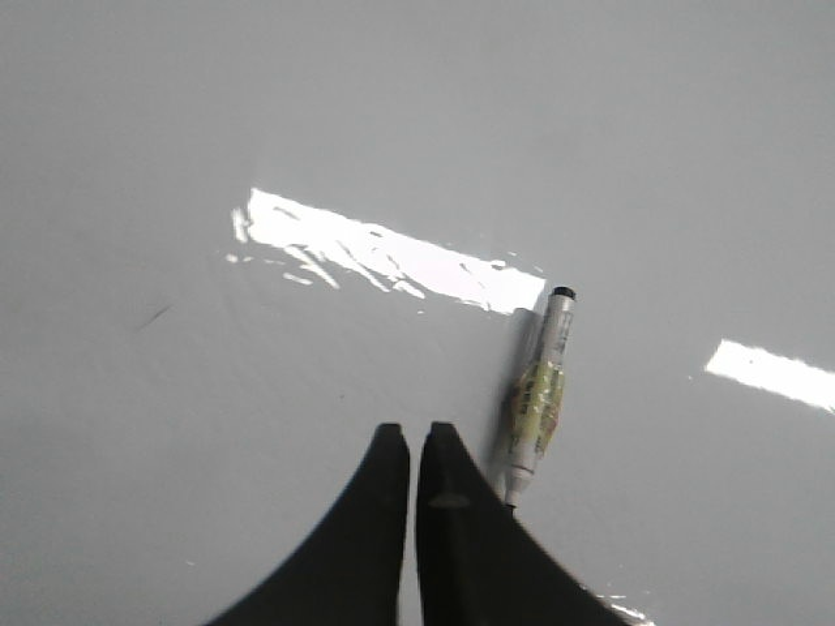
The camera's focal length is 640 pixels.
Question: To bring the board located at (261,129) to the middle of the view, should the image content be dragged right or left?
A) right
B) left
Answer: A

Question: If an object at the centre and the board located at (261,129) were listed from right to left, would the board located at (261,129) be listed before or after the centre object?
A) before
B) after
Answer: B

